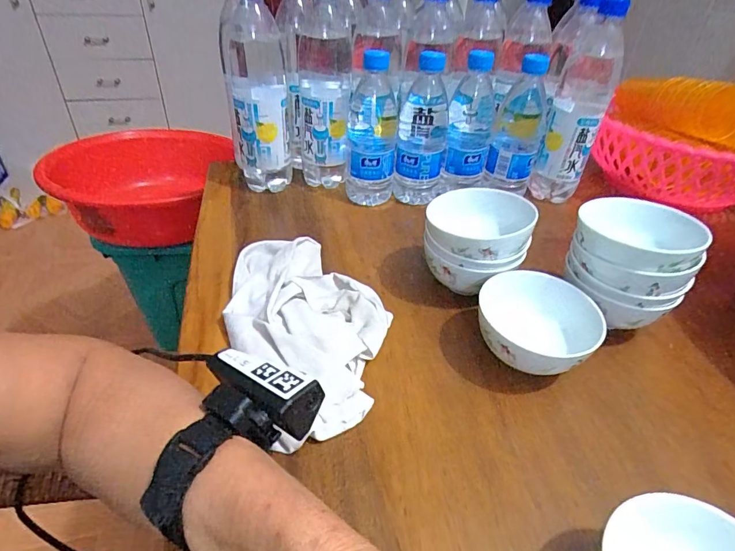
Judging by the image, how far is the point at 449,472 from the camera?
30.3 centimetres

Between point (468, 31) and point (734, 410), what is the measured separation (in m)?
0.512

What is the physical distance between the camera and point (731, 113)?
1.817ft

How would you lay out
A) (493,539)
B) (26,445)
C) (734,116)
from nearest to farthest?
1. (26,445)
2. (493,539)
3. (734,116)

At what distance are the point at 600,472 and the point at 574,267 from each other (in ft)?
0.564

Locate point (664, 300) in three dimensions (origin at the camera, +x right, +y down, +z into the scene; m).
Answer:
(0.245, 0.021, 0.369)

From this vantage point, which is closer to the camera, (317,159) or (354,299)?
(354,299)

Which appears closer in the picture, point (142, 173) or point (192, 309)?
point (192, 309)

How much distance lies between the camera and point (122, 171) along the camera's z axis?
88.2cm

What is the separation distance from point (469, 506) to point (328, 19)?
54.7 centimetres

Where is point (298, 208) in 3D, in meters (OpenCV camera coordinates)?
(-0.087, -0.085, 0.564)

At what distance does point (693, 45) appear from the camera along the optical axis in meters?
1.189

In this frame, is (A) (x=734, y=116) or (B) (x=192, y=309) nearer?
(B) (x=192, y=309)

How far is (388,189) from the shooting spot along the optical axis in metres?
0.584

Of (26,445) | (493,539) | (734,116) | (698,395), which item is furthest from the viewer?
(734,116)

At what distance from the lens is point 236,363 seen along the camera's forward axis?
0.872ft

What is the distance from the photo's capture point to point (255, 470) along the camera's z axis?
215mm

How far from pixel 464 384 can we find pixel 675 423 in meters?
0.161

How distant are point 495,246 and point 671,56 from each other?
1.272 metres

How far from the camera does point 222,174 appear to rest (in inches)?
26.13

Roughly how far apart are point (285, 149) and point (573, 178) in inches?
15.22

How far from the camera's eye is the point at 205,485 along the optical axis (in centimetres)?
21.5

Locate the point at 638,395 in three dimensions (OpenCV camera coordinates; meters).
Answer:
(0.221, 0.098, 0.364)
